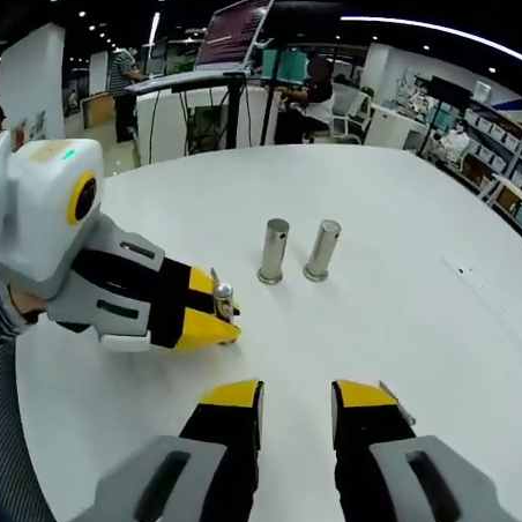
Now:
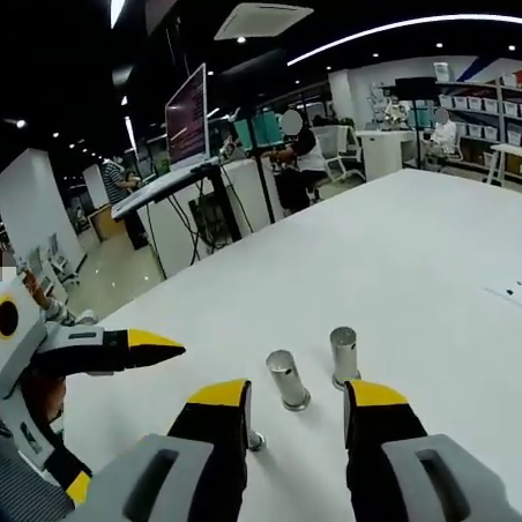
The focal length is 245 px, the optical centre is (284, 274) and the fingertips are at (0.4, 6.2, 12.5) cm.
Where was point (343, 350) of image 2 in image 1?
[327, 236]
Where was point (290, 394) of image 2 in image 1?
[268, 267]
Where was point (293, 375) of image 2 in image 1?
[283, 243]
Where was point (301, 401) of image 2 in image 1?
[274, 277]
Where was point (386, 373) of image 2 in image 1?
[349, 290]
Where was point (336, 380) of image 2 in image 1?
[308, 271]
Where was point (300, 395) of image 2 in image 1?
[276, 272]
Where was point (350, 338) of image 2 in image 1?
[336, 229]
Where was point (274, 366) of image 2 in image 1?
[272, 230]
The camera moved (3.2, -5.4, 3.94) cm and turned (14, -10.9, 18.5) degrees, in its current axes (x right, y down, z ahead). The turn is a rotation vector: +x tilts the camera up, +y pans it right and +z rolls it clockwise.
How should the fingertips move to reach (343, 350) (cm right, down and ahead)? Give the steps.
Match in image 1: (327, 236)
Lens distortion: small
With the camera's turn undone = (327, 236) rotated by (-14, 10.9, -18.5) degrees = (370, 275)
Disparity in y = 275 − 350 = -75 px
Pixels from centre = 275 − 274 = 1 px
Depth = (focal length × move down − pixels from centre × move ahead) ÷ disparity = (245 × (-5.4) − 1 × 3.94) ÷ (-75) = (-1323 − 3.94) ÷ (-75) = -1326.94 ÷ (-75) = 17.7 cm
Right of the camera ≈ 4.5 cm
Down from the camera ≈ 5.8 cm
From the fingertips = (right, down, depth) − fingertips = (4.5, 5.8, 17.7) − (0.4, 6.2, 12.5) = (4.1, -0.4, 5.2) cm
Would the fingertips close on that exact spot? no
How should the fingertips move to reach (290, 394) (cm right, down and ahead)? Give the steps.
Match in image 1: (268, 267)
Lens distortion: too large to triangulate
Depth ≈ 17.6 cm
Right of the camera ≈ 0.4 cm
Down from the camera ≈ 9.5 cm
From the fingertips = (right, down, depth) − fingertips = (0.4, 9.5, 17.6) − (0.4, 6.2, 12.5) = (0.0, 3.3, 5.1) cm
Would the fingertips close on that exact spot? no
